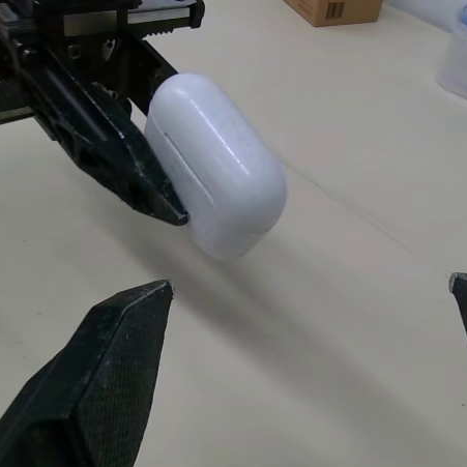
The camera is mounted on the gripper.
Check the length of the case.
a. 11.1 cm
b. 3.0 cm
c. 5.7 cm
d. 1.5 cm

c

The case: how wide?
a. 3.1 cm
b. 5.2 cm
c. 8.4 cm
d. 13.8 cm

a

